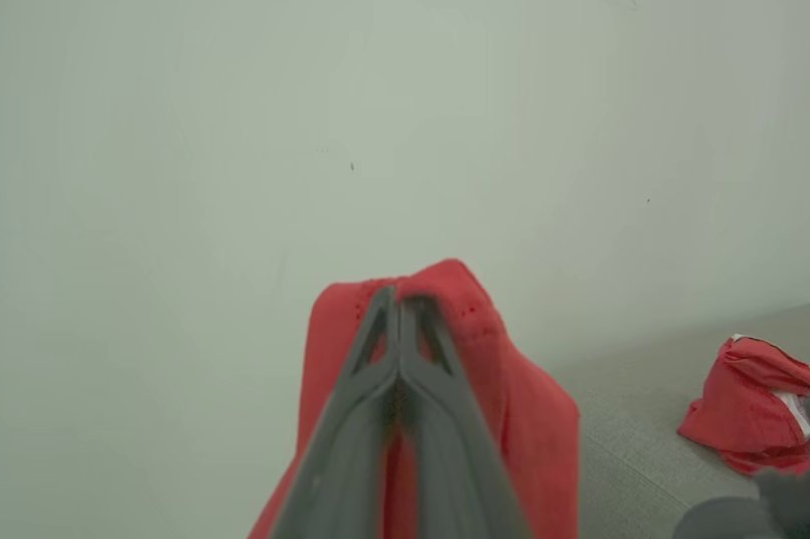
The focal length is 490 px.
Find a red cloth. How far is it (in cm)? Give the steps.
Position in the image: (740, 421)
Endpoints: (733, 467), (792, 358)
Size in the image = √((792 - 733)² + (467 - 358)²) = 124 px
Real size ≈ 12.0 cm
Depth = focal length · real size / size in the image = 490 · 12.0 / 124 = 47.4 cm
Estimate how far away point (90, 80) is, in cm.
43.8
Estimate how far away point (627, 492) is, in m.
0.51
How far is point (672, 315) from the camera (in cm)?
97.5
